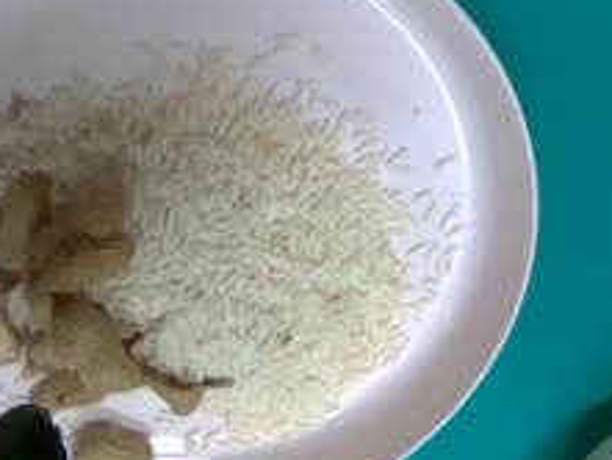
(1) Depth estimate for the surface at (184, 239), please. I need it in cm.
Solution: I'd estimate 23.1 centimeters.
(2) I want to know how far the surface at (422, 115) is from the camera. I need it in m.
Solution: Somewhere near 0.237 meters.
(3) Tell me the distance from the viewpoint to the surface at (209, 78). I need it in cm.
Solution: It's 22.5 centimeters away.
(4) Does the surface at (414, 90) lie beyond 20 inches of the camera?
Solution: no
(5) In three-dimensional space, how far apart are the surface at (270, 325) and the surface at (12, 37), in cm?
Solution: Straight line: 9.8 centimeters.
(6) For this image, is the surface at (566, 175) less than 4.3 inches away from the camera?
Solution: no
